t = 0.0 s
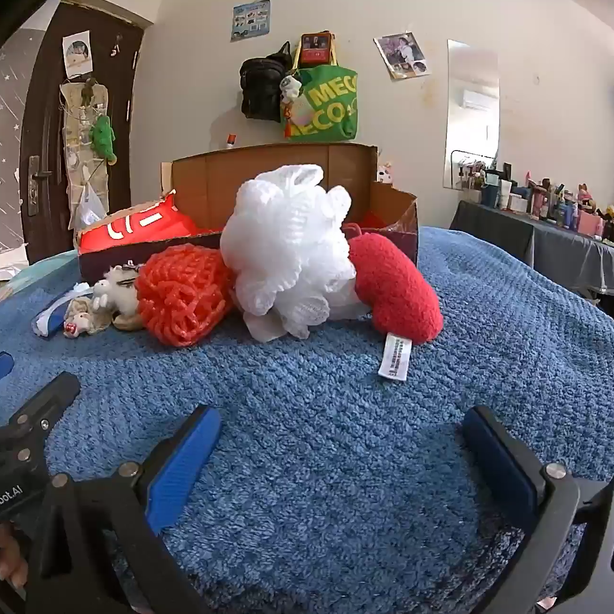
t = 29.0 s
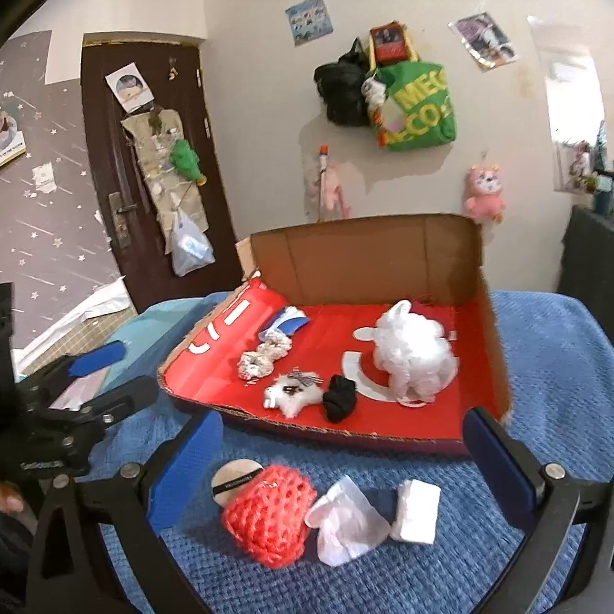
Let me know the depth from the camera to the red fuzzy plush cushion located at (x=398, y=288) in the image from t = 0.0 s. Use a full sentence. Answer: The red fuzzy plush cushion located at (x=398, y=288) in the image from t = 0.0 s lies at roughly 15.3 cm from the camera.
